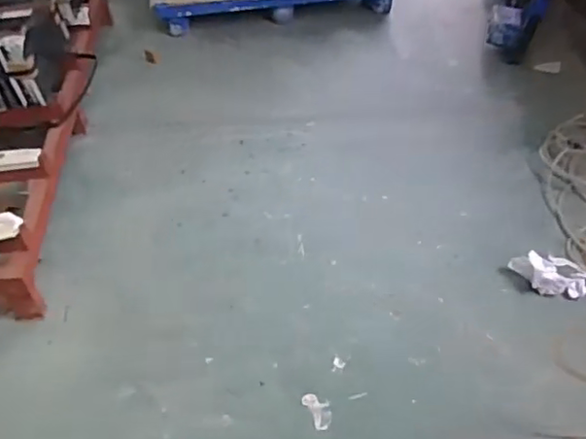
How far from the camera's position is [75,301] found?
5.068ft

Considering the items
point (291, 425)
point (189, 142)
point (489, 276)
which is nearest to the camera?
point (291, 425)

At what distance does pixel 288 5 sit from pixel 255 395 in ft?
6.047

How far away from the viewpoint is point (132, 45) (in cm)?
251.1

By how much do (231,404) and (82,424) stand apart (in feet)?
1.046

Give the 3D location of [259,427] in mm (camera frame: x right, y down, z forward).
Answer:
(-71, 451, 1304)

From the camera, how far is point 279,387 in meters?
1.384

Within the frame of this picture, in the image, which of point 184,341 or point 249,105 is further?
point 249,105

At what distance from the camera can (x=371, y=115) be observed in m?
2.271

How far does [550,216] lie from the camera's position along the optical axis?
1.809 meters

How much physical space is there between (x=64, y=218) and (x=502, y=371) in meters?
1.260

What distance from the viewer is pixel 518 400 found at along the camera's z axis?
1385mm

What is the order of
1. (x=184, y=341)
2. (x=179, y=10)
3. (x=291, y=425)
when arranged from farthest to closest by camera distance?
(x=179, y=10)
(x=184, y=341)
(x=291, y=425)

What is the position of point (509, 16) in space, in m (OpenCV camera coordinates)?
(0.898, -0.844, 2.480)

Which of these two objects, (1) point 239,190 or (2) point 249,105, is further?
(2) point 249,105

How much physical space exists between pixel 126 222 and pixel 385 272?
747 millimetres

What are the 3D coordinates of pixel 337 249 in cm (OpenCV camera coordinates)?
(12.6, 8.4, 169.9)

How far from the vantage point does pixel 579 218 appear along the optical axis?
6.001 ft

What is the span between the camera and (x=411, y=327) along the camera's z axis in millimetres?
1512

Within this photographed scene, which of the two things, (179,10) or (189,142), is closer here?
(189,142)

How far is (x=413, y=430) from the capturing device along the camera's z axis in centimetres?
131.6

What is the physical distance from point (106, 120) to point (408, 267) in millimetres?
1224

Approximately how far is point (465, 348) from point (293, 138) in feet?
3.181
